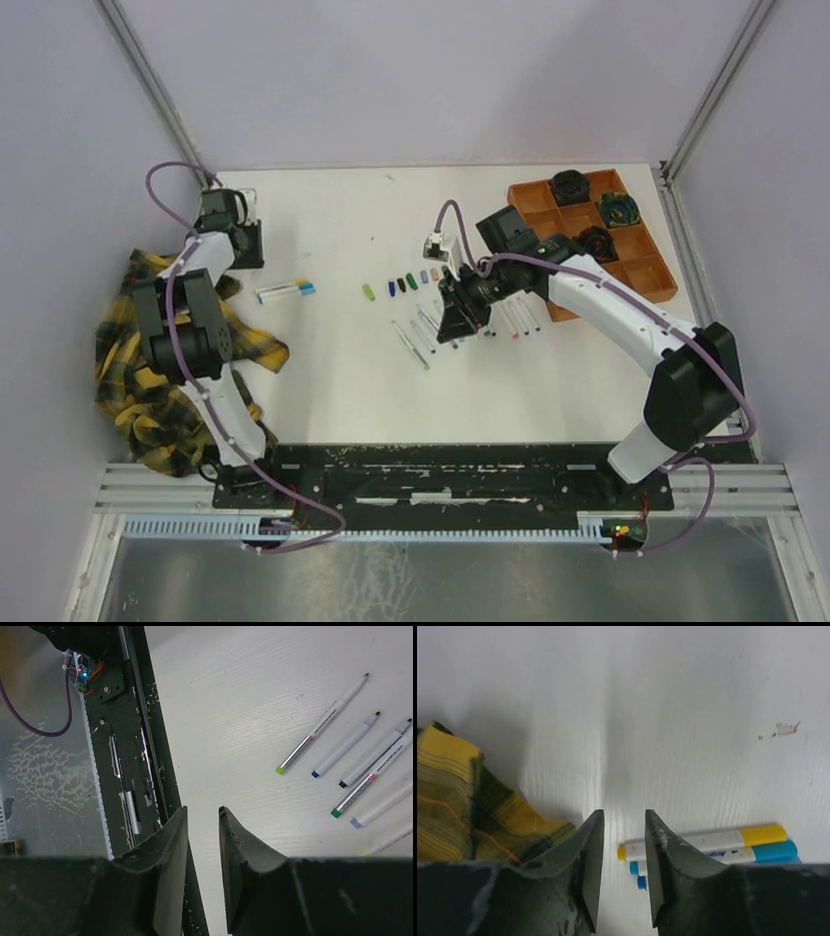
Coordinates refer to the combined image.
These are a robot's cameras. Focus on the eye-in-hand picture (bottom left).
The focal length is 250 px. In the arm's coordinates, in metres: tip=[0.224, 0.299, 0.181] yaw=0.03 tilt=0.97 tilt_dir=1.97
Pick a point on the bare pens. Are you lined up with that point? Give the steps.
Bare pens: at (317, 730)
Going straight down, the gripper lands at: (270, 794)
Gap right in the image ≈ 0.052 m
Gap up in the image ≈ 0.071 m
Image right, in the arm's axes = (cos(yaw), sin(yaw)) = (cos(0.03), sin(0.03)) = (1.000, 0.030)
Image up, in the arm's axes = (-sin(yaw), cos(yaw)) = (-0.030, 1.000)
Move = gap right · image right + gap up · image up = 0.052 · (1.000, 0.030) + 0.071 · (-0.030, 1.000) = (0.050, 0.073) m
Goal = tip + move = (0.224, 0.299) + (0.050, 0.073) = (0.274, 0.372) m
Length of the move = √(0.050² + 0.073²) = 0.088 m
Lined up (within 0.02 m)? 0.088 ≥ 0.02, so no
